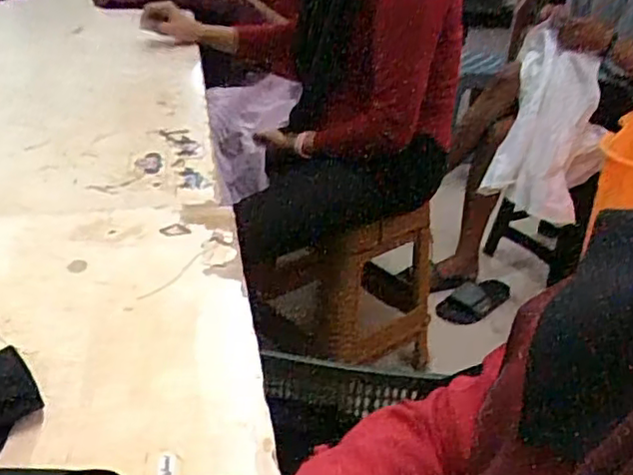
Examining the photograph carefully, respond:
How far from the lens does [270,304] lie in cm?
150.3

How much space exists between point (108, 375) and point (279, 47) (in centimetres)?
114.6

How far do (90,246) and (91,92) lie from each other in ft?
2.252

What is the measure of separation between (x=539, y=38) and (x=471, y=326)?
29.40 inches

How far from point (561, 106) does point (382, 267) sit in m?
0.578

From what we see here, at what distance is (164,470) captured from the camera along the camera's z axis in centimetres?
41.2

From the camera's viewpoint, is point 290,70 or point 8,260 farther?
point 290,70

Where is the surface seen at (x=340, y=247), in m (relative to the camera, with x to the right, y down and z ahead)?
(0.055, 0.024, 1.453)

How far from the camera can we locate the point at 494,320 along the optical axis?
176.6 centimetres

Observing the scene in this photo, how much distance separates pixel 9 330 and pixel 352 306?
1.114 metres

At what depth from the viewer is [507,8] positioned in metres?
2.508

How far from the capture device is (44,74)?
1206 millimetres

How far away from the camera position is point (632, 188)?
1.341m

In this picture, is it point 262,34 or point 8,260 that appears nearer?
point 8,260

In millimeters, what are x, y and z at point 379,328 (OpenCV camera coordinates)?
(150, 217, 1528)

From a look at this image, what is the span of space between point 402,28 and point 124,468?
878 millimetres

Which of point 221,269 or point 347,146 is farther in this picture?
point 347,146

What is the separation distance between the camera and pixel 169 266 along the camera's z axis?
61.5 centimetres

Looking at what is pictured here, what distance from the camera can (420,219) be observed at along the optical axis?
1.490m

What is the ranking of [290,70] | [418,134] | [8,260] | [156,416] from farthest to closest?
[290,70], [418,134], [8,260], [156,416]

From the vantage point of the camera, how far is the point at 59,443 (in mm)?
424

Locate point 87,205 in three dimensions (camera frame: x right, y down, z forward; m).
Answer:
(-0.256, -0.036, 0.724)

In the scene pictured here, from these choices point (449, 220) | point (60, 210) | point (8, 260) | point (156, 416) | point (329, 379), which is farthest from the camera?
point (449, 220)
